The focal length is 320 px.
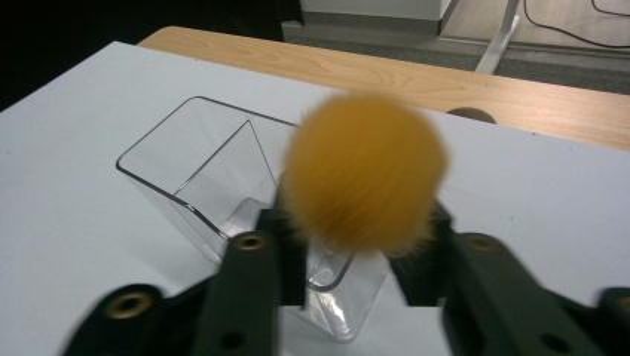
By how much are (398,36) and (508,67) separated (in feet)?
1.887

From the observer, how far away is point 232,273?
0.062 metres

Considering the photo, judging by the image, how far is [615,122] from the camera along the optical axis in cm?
28.0

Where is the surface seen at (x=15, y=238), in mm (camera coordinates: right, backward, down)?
(-263, -282, 53)

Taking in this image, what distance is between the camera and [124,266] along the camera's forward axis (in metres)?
0.244

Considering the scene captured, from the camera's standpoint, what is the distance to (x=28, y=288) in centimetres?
24.6

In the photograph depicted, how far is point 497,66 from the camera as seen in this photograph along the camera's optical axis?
140.9cm

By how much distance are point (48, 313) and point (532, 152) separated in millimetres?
378

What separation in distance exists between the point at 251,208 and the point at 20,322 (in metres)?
0.180

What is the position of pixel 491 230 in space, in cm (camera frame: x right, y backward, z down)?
(11.7, -21.3, 3.5)

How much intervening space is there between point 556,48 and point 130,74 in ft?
5.685

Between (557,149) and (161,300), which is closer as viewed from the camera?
(161,300)

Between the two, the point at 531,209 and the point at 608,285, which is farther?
the point at 531,209

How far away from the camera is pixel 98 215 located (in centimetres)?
28.2

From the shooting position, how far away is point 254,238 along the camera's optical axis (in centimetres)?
7.4

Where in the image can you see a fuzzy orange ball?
(363, 172)

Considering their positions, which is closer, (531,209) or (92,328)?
(92,328)

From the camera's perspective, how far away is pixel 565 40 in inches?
57.71
